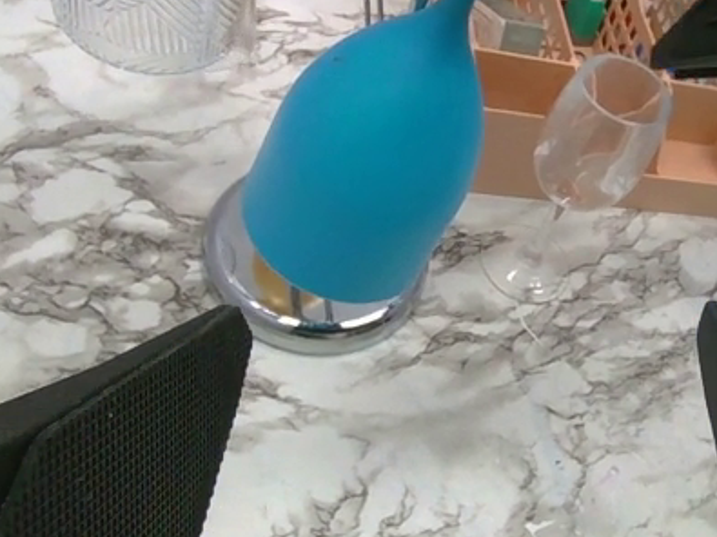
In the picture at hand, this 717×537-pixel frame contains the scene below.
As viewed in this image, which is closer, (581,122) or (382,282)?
(382,282)

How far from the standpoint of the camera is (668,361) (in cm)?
53.9

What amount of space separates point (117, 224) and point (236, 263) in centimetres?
8.6

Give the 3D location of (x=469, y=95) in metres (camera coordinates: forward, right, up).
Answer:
(0.273, 0.039, 0.061)

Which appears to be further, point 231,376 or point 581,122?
point 581,122

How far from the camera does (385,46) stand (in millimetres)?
260

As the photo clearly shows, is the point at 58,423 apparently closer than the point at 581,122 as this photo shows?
Yes

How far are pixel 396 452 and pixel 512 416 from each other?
0.260 ft

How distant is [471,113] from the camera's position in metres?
0.279

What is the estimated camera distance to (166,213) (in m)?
0.543

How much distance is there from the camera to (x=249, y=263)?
505mm

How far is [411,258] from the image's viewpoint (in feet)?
1.020

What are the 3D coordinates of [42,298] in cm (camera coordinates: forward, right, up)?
(49.5, -17.7, -1.6)

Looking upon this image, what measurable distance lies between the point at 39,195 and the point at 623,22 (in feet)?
1.590

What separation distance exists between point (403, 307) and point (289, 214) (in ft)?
0.766

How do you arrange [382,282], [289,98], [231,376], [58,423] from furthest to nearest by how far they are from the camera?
[382,282]
[289,98]
[231,376]
[58,423]

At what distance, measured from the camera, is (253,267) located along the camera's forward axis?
1.651 ft

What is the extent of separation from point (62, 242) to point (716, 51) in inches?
15.72

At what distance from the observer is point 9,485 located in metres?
0.086

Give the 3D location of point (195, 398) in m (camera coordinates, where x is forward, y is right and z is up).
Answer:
(0.131, -0.024, -0.020)

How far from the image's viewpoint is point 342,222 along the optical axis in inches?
11.21

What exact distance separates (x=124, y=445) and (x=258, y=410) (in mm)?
372

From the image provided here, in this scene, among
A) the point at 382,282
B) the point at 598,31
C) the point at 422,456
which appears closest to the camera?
the point at 382,282
